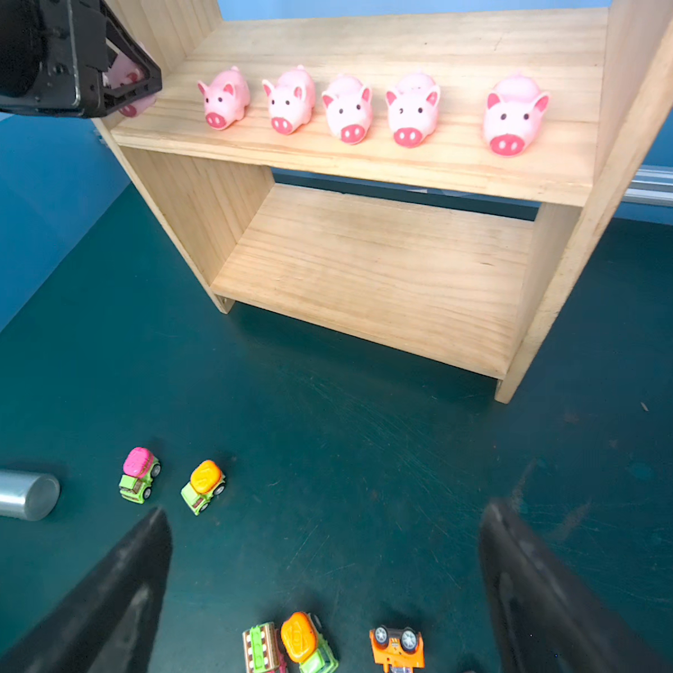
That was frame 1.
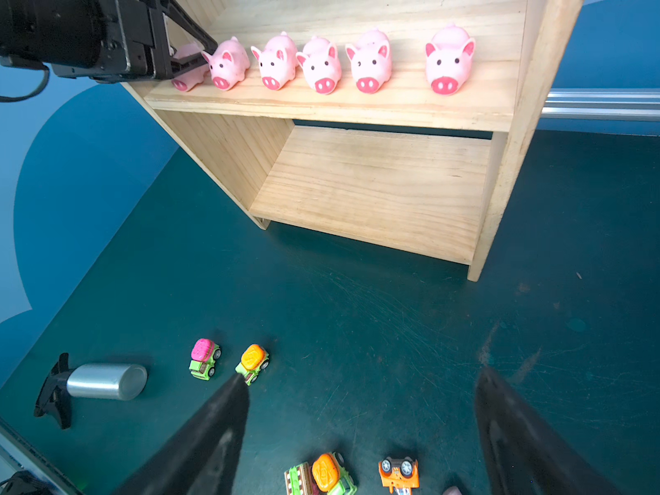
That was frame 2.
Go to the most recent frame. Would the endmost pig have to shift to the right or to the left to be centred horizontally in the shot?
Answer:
left
